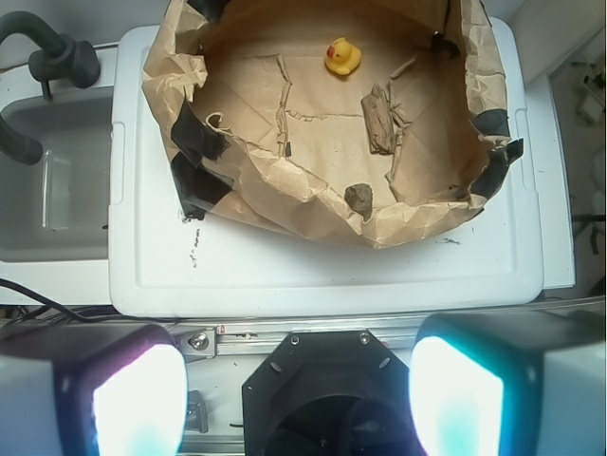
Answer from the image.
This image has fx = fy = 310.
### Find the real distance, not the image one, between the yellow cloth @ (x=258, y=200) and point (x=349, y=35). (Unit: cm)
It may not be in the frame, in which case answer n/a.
n/a

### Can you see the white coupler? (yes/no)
no

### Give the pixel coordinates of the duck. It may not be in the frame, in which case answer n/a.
(x=341, y=56)

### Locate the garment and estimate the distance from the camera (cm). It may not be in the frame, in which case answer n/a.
n/a

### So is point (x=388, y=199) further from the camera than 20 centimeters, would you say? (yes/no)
yes

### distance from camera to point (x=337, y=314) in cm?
about 28.1 centimeters

